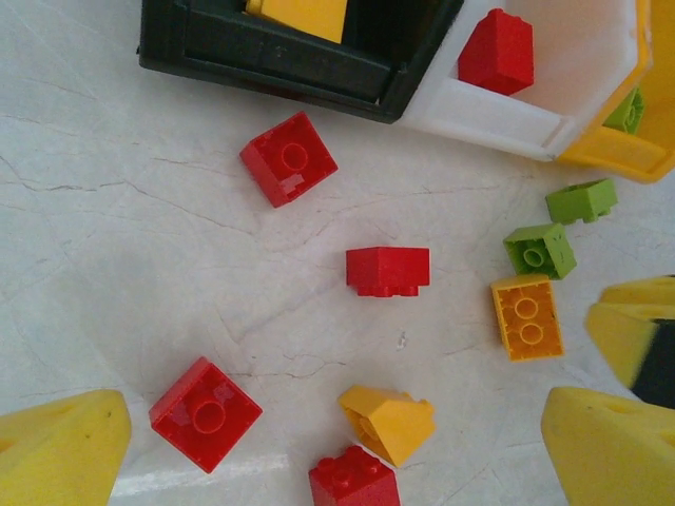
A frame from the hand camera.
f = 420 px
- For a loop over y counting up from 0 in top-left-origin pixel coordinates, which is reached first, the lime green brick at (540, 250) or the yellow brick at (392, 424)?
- The lime green brick.
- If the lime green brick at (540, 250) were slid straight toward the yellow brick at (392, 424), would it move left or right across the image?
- Left.
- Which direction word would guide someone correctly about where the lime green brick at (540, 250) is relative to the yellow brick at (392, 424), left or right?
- Right.
